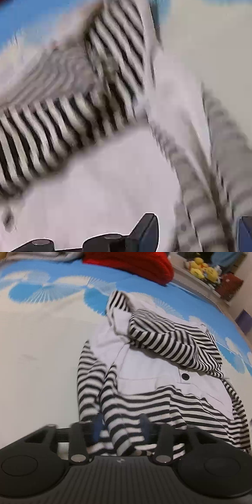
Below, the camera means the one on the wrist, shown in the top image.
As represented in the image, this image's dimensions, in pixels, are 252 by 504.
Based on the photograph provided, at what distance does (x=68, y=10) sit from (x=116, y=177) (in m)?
0.42

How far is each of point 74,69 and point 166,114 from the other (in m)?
0.12

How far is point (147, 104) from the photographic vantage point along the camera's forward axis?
0.34 meters

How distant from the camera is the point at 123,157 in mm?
319

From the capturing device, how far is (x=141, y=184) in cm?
29.0

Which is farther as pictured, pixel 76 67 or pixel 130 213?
pixel 76 67

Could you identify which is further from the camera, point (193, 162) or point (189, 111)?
point (189, 111)

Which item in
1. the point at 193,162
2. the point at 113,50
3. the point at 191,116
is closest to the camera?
the point at 193,162

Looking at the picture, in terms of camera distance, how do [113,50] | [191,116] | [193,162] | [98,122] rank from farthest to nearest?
[113,50] > [98,122] > [191,116] > [193,162]

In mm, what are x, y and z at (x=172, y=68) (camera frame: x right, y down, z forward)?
(50, -64, 353)

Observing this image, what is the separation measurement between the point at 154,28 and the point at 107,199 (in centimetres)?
23.2

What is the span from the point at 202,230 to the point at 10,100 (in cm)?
29.3

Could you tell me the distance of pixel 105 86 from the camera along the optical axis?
351 mm

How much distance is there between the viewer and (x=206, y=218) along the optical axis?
0.22 m

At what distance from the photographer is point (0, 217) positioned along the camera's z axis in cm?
36.3

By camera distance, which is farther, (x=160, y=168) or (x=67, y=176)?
(x=67, y=176)

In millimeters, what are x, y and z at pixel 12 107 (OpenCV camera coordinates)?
(-141, -24, 385)

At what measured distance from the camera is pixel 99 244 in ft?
0.31

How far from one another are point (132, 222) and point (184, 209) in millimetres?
50

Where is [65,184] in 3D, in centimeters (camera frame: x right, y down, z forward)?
(-6.5, 6.0, 33.7)

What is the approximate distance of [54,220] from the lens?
0.32 meters

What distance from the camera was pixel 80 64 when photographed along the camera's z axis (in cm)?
37.4

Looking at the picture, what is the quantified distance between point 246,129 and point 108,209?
14.5 centimetres
